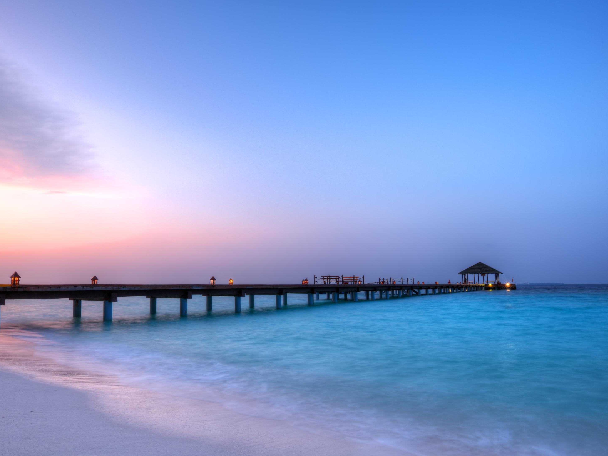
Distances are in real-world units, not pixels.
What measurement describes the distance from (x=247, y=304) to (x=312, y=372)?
53030mm

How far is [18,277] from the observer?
22.8 meters

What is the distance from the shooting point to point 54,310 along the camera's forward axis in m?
51.1

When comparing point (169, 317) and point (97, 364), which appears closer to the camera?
point (97, 364)

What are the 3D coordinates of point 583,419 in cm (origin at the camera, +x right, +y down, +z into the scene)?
(577, 407, 971)

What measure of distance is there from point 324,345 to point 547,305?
44.5 m

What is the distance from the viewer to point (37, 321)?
2900 centimetres

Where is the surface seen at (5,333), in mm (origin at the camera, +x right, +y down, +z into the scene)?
(-15311, 5430, 19477)

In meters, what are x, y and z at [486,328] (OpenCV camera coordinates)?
(11.39, 6.53, 28.86)

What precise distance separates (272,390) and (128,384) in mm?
3743

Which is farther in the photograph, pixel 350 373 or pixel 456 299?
pixel 456 299

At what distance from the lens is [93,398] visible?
26.4ft

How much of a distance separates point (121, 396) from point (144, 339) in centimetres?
1306

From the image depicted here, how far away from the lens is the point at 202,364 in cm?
1445

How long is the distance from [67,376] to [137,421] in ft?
17.0

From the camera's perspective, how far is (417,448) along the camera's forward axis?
279 inches

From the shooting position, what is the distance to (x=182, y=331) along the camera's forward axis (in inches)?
997

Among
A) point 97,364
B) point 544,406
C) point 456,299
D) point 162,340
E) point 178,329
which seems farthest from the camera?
point 456,299

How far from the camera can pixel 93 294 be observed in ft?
94.7

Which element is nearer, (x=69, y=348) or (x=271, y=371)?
(x=271, y=371)

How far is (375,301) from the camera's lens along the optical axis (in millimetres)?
72526

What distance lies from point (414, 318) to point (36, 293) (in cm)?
2858

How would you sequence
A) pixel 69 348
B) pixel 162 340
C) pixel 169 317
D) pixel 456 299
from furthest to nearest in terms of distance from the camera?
pixel 456 299 → pixel 169 317 → pixel 162 340 → pixel 69 348
